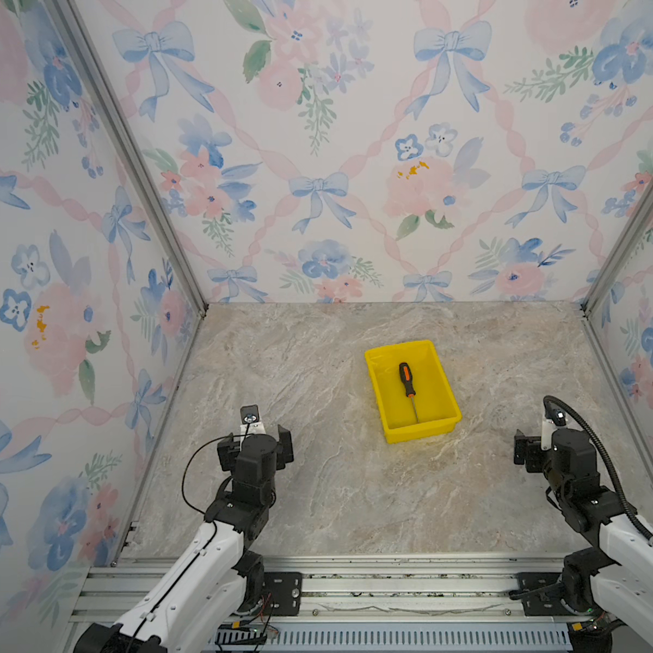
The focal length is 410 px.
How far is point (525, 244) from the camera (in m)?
1.096
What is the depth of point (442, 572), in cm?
78.9
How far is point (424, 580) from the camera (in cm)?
78.2
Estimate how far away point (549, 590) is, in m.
0.753
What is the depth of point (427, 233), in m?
1.072
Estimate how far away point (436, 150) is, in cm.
91.3
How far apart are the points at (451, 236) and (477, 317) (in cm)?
25.7
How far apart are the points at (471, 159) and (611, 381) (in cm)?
67.7
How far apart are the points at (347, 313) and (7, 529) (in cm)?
84.7
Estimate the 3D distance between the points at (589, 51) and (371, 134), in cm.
43.7
